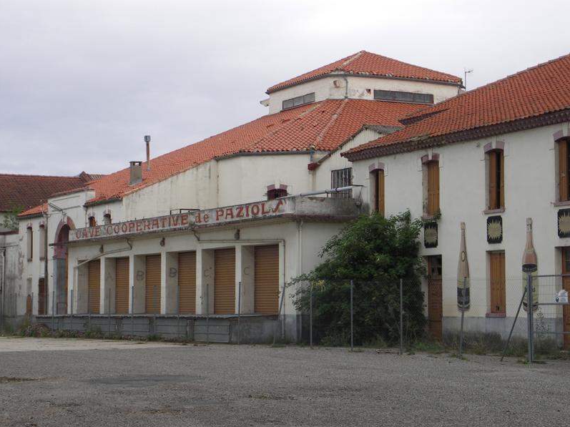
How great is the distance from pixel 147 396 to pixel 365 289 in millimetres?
15822

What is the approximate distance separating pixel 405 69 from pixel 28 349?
84.1 ft

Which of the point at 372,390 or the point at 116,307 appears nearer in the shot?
the point at 372,390

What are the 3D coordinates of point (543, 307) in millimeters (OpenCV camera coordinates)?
(7010, 2537, 27330)

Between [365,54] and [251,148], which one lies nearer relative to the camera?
[251,148]

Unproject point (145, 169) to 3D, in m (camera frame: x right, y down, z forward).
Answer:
(-7.60, -2.42, 54.97)

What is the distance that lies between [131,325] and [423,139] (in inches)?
571

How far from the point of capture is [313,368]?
22.0m

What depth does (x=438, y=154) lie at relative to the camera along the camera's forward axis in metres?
31.8

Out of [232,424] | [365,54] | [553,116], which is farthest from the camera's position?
[365,54]

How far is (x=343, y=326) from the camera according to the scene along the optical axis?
31656mm

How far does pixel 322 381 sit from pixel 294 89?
110ft

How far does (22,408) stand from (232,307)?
2441 centimetres

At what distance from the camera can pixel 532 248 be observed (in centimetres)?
2825

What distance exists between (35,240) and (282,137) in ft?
69.9

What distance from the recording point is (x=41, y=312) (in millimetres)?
56493

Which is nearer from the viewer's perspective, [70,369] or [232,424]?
[232,424]

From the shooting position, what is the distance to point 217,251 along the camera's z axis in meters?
39.9

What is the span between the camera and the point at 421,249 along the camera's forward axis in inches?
1276

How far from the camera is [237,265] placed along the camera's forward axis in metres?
37.7

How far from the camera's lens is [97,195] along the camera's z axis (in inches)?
2045

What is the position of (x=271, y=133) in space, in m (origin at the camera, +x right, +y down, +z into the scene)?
(-0.60, -3.55, 44.72)

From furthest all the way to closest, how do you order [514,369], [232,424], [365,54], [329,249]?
[365,54] > [329,249] > [514,369] > [232,424]
